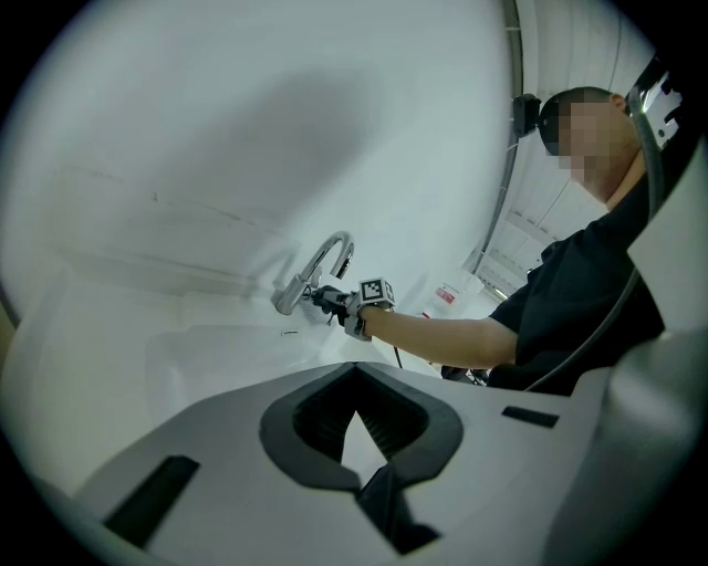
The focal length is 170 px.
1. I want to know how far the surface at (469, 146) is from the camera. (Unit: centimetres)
65.2
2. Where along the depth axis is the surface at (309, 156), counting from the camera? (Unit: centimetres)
29.8
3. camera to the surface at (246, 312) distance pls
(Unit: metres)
0.341
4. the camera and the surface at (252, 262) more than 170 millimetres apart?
Yes.
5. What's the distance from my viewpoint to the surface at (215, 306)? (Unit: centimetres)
28.8
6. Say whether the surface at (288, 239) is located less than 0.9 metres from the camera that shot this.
Yes.
